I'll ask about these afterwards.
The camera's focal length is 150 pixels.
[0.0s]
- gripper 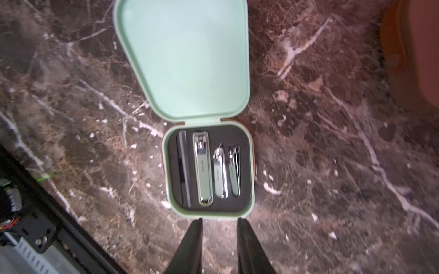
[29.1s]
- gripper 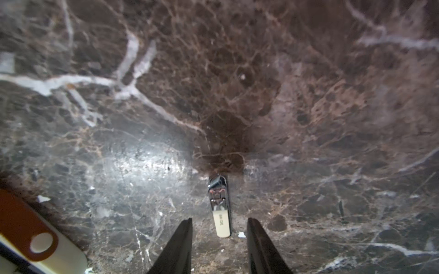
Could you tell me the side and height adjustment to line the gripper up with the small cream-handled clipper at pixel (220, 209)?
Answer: Right: 0.1 centimetres, then up: 0.4 centimetres.
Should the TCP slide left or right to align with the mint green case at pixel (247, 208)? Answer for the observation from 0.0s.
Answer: Right.
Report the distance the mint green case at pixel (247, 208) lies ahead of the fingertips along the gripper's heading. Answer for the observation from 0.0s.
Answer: 6.3 centimetres.
